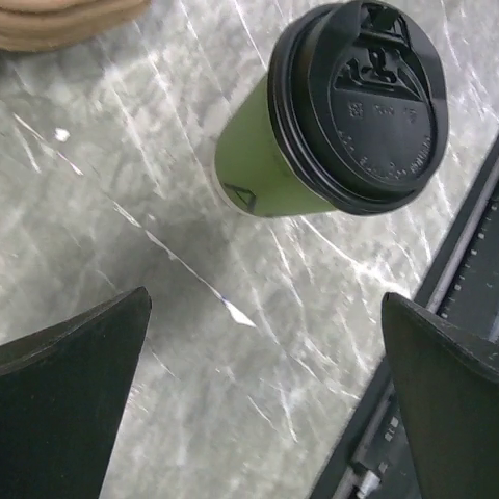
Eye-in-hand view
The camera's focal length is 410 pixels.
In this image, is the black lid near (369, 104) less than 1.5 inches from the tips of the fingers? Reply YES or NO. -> NO
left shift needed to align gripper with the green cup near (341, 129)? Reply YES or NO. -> NO
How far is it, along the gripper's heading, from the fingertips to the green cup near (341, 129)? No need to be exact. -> 5 centimeters
